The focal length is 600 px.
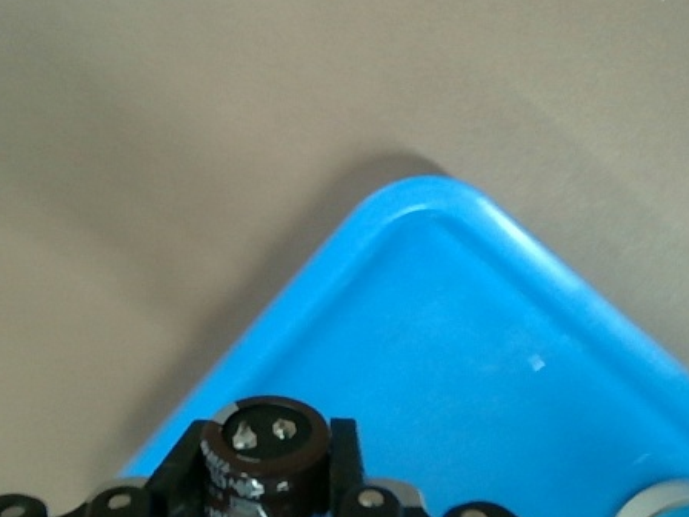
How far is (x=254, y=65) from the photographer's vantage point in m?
0.254

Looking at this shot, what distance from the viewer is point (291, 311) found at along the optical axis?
9.97 inches

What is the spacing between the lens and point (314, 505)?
136 mm

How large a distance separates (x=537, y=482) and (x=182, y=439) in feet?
0.751

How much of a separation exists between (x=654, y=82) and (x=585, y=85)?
29 mm

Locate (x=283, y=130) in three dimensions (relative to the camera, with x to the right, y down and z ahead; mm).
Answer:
(-27, -57, 262)

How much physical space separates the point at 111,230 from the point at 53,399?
10.1cm

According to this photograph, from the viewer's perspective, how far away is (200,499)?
14.2cm

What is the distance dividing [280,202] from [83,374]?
13.8 cm

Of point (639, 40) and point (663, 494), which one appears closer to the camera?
point (639, 40)

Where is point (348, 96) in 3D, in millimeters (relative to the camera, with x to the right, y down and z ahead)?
(1, -70, 258)

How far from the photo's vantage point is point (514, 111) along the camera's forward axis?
0.261m

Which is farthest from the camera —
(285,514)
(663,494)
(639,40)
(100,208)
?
(663,494)

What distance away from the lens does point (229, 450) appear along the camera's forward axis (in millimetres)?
133

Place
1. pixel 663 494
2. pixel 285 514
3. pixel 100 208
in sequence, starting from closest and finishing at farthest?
pixel 285 514 → pixel 100 208 → pixel 663 494

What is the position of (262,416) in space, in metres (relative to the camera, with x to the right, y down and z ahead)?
(-0.020, 0.039, 0.146)

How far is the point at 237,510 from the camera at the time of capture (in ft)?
0.429

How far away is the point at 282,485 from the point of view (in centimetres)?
12.8

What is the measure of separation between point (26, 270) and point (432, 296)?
0.646 feet

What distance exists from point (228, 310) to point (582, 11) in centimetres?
20.3

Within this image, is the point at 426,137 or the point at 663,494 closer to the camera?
the point at 426,137

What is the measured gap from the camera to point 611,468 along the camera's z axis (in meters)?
0.312

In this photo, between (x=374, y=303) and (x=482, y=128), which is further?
(x=374, y=303)
